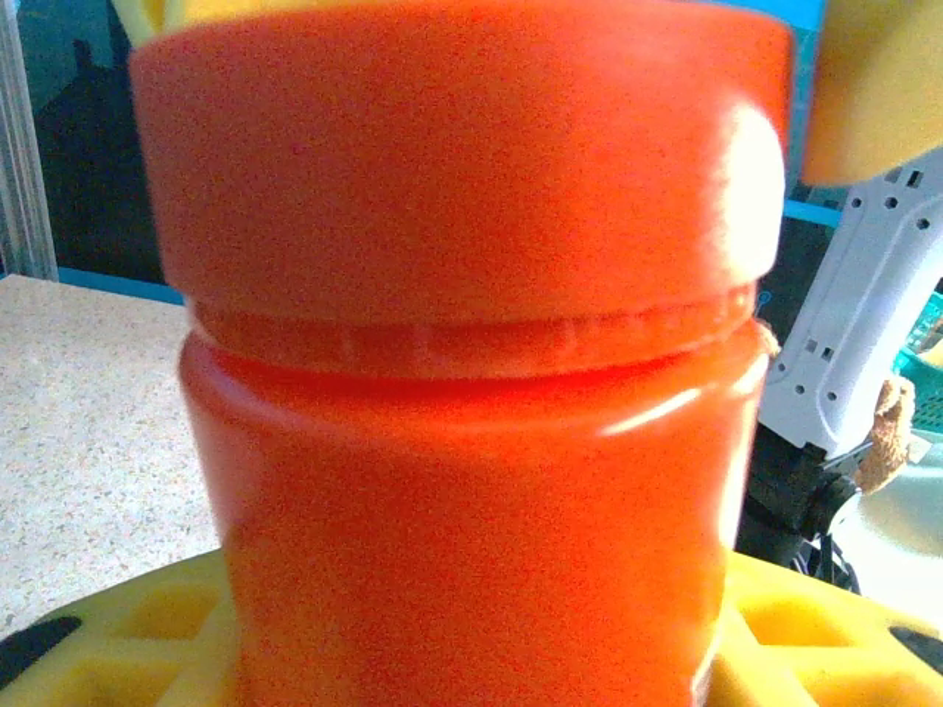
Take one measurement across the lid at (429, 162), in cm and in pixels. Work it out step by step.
Physical size ≈ 5.5 cm
Opposite edges: (148, 167), (781, 156)
Size in the image = √((781 − 148)² + (167 − 156)²) = 633 px
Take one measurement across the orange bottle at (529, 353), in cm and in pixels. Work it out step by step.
Physical size ≈ 5.6 cm
Opposite edges: (183, 353), (763, 353)
Size in the image = 763 − 183 = 580 px
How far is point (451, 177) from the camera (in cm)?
4.1
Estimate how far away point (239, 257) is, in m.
0.046
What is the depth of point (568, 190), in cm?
4.2
